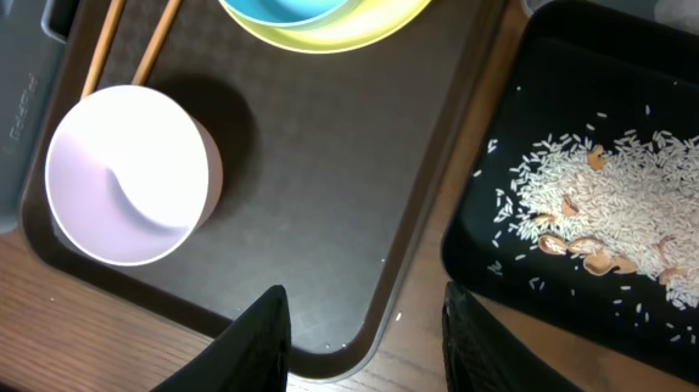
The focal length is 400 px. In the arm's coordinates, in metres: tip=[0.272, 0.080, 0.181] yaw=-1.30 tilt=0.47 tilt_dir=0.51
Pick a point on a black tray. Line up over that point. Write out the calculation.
Black tray: pixel (603, 61)
Spot straight below the gripper: (390, 230)
Gap right in the image ≈ 0.145 m
Gap up in the image ≈ 0.118 m
Image right, in the arm's axes = (cos(yaw), sin(yaw)) = (cos(-1.30), sin(-1.30)) = (0.267, -0.964)
Image up, in the arm's axes = (-sin(yaw), cos(yaw)) = (0.964, 0.267)
Move = gap right × image right + gap up × image up = 0.145 × (0.267, -0.964) + 0.118 × (0.964, 0.267) = (0.152, -0.108) m
Target = tip + move = (0.272, 0.080) + (0.152, -0.108) = (0.424, -0.028) m
Length of the move = √(0.152² + (-0.108)²) = 0.186 m
Lined up already (within 0.02 m)? 0.186 ≥ 0.02, so no
